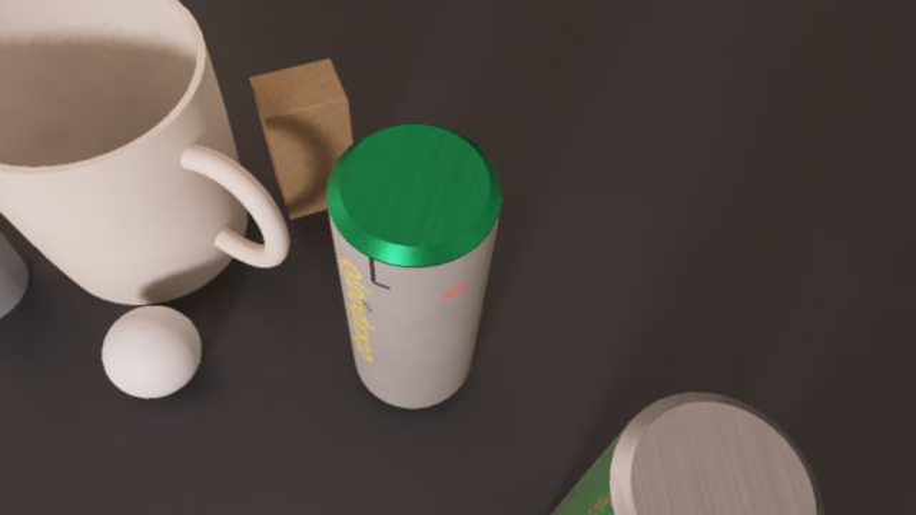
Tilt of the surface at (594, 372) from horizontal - 0°
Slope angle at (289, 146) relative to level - 90°
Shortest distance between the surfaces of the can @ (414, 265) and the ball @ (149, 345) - 6 cm
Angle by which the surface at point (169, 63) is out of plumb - 1°
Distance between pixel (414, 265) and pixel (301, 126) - 13 cm
